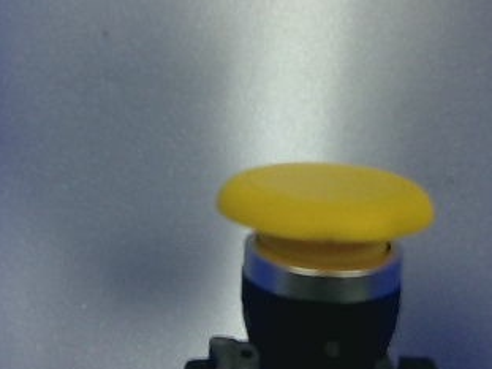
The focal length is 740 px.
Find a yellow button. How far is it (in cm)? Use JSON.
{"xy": [288, 201], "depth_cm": 13.9}
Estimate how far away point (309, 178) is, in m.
0.151
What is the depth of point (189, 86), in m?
0.187
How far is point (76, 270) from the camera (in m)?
0.199
